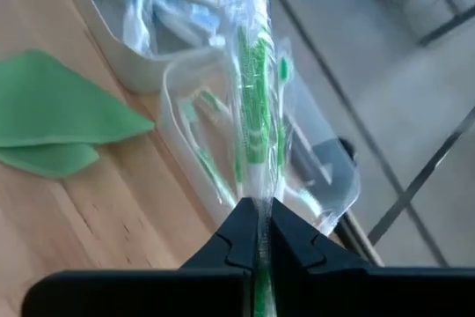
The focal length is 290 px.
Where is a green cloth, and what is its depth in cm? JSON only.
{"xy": [30, 114], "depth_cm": 23.5}
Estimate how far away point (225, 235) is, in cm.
7.2
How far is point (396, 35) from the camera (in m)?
2.363
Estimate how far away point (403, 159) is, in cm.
198.0
